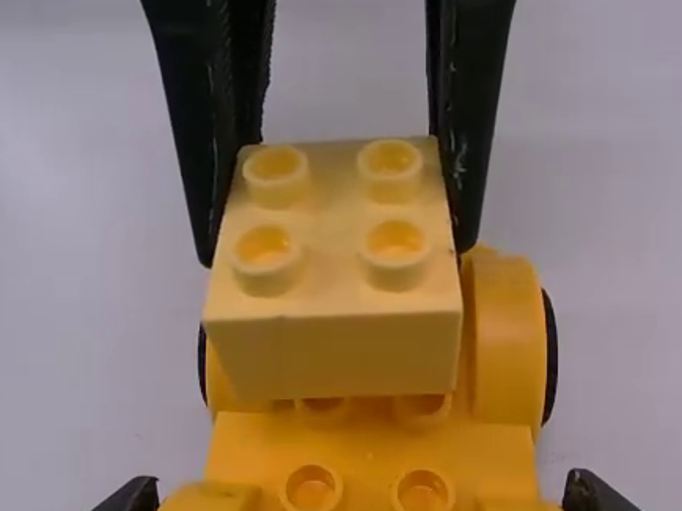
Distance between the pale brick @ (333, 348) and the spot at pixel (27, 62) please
209 mm.
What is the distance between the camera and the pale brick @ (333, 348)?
85 mm.
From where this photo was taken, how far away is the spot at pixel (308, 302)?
82 mm.
